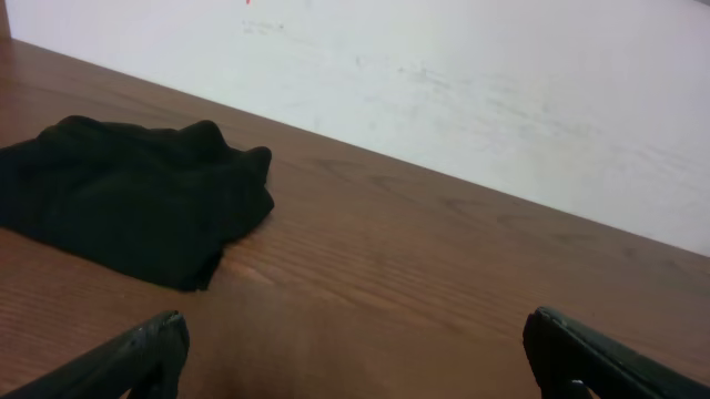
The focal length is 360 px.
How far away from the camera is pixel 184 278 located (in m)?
0.272

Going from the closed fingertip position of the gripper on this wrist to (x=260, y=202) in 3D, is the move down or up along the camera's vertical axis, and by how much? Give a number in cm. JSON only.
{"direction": "up", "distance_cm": 3.2}

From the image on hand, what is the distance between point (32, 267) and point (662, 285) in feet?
2.460

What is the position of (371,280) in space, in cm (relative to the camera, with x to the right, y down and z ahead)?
(1.3, 7.9, 35.3)

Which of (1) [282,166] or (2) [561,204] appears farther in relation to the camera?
(2) [561,204]

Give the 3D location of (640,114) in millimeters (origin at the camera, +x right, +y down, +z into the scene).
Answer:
(449, -136, 567)

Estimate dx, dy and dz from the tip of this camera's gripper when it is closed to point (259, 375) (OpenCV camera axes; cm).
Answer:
(-6.6, 8.5, 14.7)

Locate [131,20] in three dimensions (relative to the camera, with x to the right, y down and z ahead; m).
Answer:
(-0.336, -0.267, 0.528)

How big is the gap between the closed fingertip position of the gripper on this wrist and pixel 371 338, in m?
0.217

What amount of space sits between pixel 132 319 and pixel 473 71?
1.721 feet

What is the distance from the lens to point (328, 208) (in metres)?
0.435

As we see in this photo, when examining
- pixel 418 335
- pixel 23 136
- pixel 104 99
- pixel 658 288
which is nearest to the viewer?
pixel 418 335

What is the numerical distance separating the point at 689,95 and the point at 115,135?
0.778m

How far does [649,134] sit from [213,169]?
664mm

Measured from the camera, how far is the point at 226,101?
585mm

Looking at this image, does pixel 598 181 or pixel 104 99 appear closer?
pixel 104 99

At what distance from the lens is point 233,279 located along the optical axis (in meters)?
0.302

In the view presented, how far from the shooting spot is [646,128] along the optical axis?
578 millimetres

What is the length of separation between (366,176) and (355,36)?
8.14 inches

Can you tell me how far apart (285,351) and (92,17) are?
0.577 m

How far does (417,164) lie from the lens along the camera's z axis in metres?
0.629

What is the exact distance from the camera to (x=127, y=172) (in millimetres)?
318

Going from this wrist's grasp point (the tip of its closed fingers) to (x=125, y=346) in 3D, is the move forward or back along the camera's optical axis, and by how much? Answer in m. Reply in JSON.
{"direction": "back", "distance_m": 0.024}

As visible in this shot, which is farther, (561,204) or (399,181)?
(561,204)

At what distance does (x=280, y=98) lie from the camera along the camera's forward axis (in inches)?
22.78

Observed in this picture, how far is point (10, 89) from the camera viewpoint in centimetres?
43.8

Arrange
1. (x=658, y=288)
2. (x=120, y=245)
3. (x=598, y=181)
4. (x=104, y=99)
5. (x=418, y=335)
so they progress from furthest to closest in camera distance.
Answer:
(x=598, y=181) > (x=658, y=288) > (x=104, y=99) > (x=418, y=335) > (x=120, y=245)
